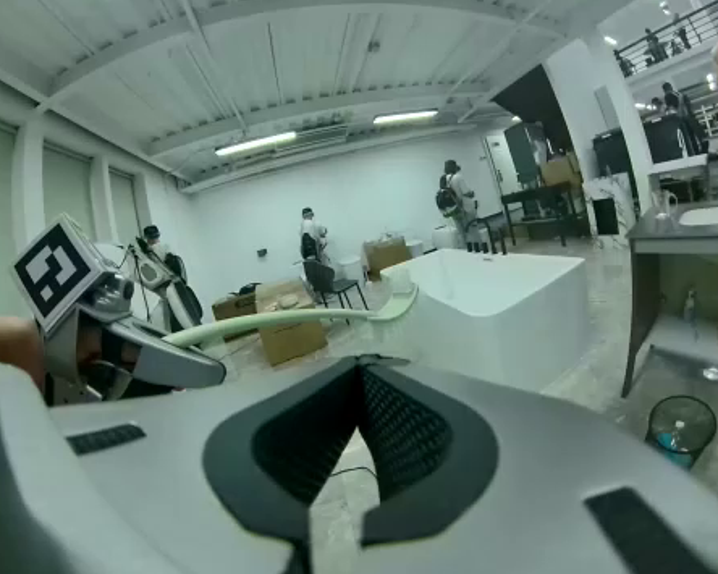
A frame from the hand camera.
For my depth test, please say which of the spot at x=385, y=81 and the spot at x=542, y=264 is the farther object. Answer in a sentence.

The farther one is the spot at x=385, y=81.

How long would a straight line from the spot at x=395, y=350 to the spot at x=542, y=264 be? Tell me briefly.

Best guess: 1.27 m.

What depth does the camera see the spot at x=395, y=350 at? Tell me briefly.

Maybe 2.04 m.

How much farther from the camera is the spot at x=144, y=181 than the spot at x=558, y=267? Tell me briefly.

by 1.43 m

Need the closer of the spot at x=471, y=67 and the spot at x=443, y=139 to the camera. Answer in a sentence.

The spot at x=471, y=67 is the nearer one.

